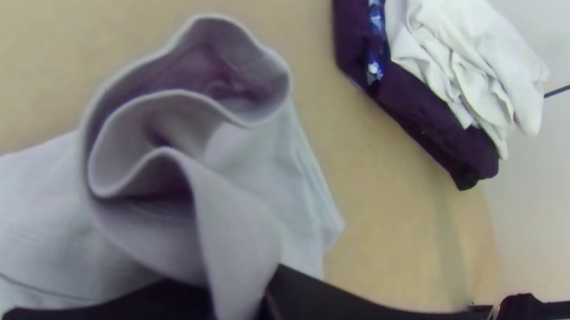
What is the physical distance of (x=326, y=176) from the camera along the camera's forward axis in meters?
0.351

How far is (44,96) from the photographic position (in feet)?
0.648

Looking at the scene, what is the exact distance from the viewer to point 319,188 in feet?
1.104

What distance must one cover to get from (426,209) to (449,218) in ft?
0.278

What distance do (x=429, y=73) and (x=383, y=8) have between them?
106 millimetres

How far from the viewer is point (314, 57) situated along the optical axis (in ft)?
1.286

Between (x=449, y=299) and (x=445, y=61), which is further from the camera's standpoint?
(x=449, y=299)

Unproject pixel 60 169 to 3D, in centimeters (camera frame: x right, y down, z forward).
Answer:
(-14.5, 0.5, 18.7)

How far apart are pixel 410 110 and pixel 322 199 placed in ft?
0.557

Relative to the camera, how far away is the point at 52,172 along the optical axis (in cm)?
18.3

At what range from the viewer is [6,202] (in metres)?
0.157

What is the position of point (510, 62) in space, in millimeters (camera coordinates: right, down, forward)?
(324, -139, 391)

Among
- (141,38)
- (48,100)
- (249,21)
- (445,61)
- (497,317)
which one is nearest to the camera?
(48,100)

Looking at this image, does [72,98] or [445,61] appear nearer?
[72,98]

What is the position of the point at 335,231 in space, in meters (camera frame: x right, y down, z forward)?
(0.052, 0.072, 0.335)

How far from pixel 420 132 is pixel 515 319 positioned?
0.348 metres

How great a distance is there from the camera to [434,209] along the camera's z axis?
48.7 cm

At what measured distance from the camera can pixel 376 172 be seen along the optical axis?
410 mm

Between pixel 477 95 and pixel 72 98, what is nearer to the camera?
pixel 72 98

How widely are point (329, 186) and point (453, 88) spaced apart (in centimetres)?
22.1

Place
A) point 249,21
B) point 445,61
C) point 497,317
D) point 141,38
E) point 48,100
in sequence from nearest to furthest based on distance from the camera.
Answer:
point 48,100 < point 141,38 < point 249,21 < point 445,61 < point 497,317

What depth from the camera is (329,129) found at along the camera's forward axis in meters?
0.373

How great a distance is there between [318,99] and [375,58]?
3.54 inches
